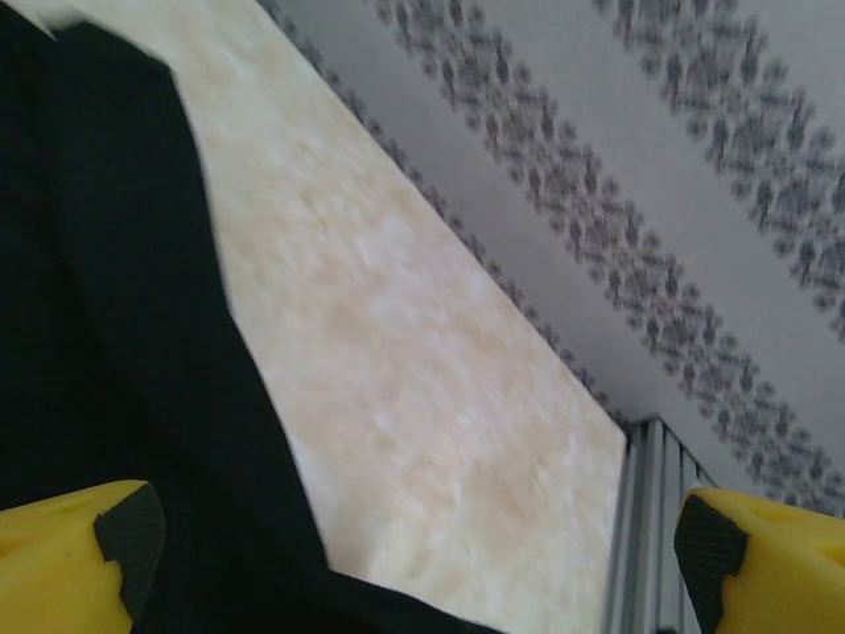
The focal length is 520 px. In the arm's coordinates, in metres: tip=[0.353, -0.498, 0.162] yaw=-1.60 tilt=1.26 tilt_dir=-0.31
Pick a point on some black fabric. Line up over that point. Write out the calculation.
Black fabric: at (130, 379)
Spot straight below the gripper: (155, 616)
Offset right in the image ~ -0.036 m
Offset up in the image ~ 0.075 m
Image right, in the arm's axes = (cos(yaw), sin(yaw)) = (cos(-1.60), sin(-1.60)) = (-0.029, -1.000)
Image up, in the arm's axes = (-sin(yaw), cos(yaw)) = (1.000, -0.029)
Move = offset right * image right + offset up * image up = -0.036 * (-0.029, -1.000) + 0.075 * (1.000, -0.029) = (0.076, 0.034) m
New position = tip + move = (0.353, -0.498) + (0.076, 0.034) = (0.429, -0.464) m
Distance to move = sqrt(0.076**2 + 0.034**2) = 0.083 m
Lined up before moving (within 0.02 m)? 0.083 >= 0.02, so no
